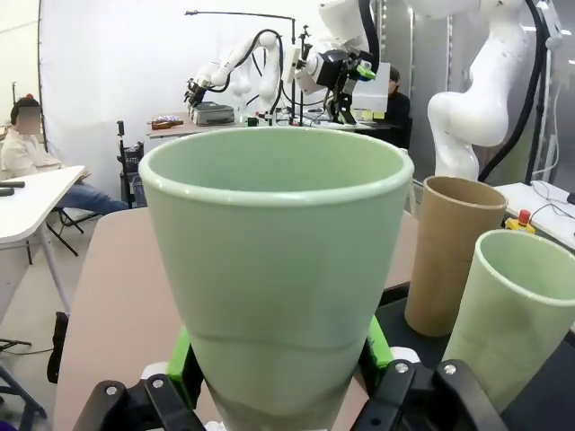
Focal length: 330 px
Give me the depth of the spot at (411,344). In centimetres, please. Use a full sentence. The range from the camera to the spot at (411,344) is 30.1 centimetres.
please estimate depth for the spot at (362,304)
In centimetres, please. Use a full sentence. The spot at (362,304) appears at a camera distance of 8.1 centimetres.
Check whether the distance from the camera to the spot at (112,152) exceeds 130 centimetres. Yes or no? yes
